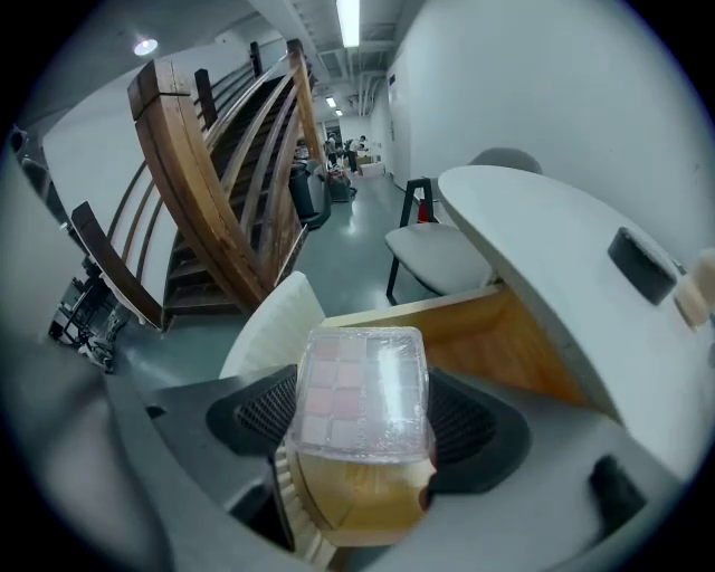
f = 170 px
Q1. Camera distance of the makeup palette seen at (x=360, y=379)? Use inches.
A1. 3.7 in

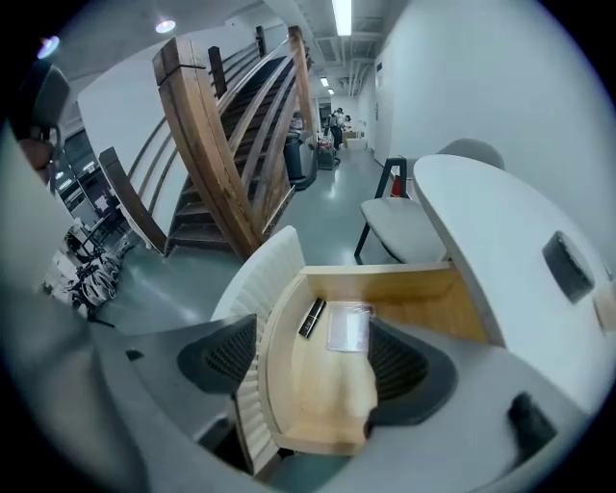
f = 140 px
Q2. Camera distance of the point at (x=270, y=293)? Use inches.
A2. 6.7 in

